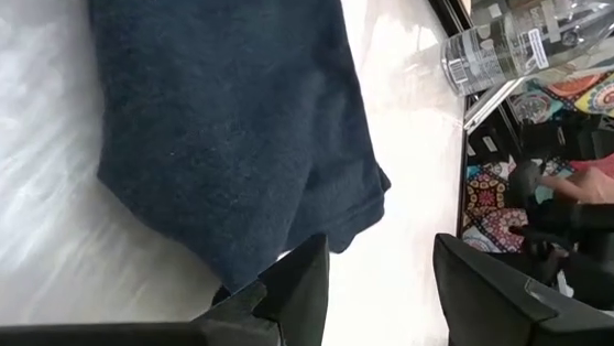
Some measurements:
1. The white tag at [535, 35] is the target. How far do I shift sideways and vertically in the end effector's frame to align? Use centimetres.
right by 20.2 centimetres and up by 8.3 centimetres
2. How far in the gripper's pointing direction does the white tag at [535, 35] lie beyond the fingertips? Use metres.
0.343 metres
